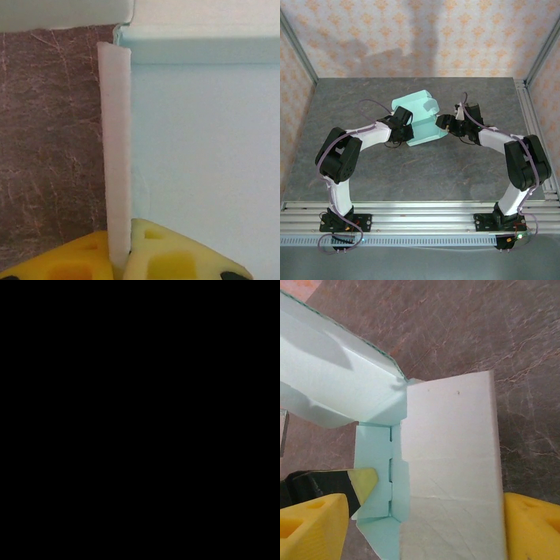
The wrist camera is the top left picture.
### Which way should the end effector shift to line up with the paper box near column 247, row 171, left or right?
Relative to the end effector, the paper box near column 247, row 171 falls on the right.

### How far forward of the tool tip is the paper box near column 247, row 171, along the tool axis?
In the gripper's forward direction, the gap from the tips to the paper box near column 247, row 171 measures 2.5cm.

